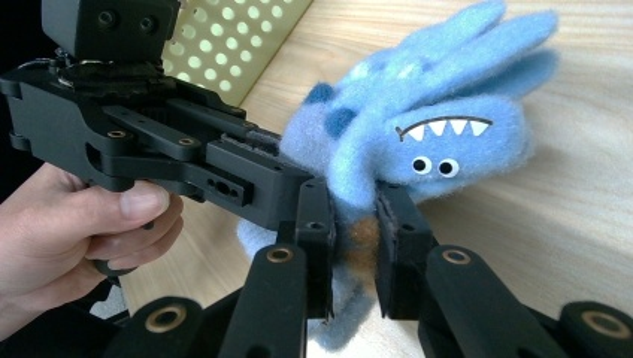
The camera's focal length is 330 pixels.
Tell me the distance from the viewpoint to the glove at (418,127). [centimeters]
8.8
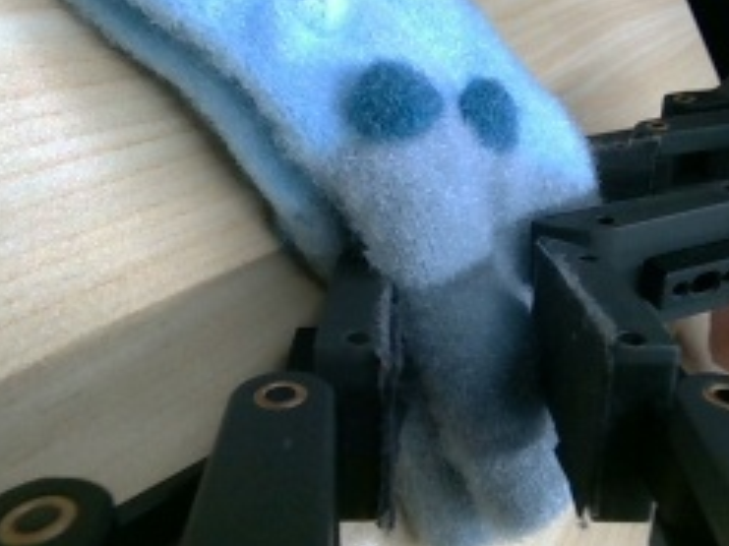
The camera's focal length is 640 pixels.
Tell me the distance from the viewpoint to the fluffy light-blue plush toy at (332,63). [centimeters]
10.0
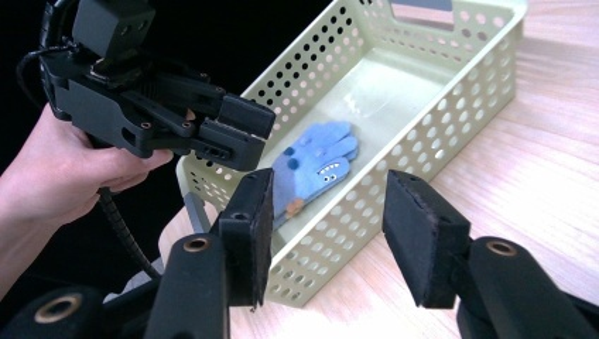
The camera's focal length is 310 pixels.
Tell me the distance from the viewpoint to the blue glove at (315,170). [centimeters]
31.6
